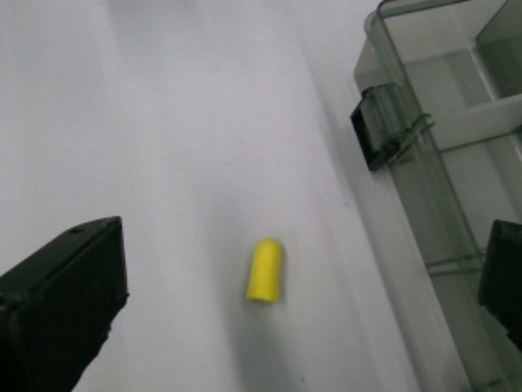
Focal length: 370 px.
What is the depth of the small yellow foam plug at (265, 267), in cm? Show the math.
Physical size: about 2.5 cm
Edge pixels: (263, 302), (267, 238)
Apparent size = sqrt((267 - 263)^2 + (302 - 238)^2) = 64 px
Distance = focal length * physical size / apparent size = 370 * 2.5 / 64 = 14.5 cm
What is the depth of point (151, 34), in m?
0.178
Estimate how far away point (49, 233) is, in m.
0.154
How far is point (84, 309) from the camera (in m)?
0.069
